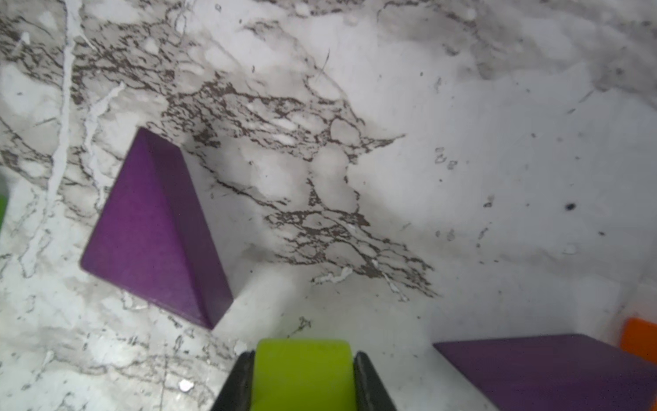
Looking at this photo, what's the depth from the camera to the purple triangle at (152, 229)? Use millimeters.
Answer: About 78 mm from the camera.
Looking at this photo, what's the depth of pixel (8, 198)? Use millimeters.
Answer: About 101 mm from the camera.
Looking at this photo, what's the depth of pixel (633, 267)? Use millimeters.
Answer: About 123 mm from the camera.
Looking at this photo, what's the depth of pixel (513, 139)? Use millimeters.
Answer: About 121 mm from the camera.
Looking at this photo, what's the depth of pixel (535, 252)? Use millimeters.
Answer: About 120 mm from the camera.
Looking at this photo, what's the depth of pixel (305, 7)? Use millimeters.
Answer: About 115 mm from the camera.
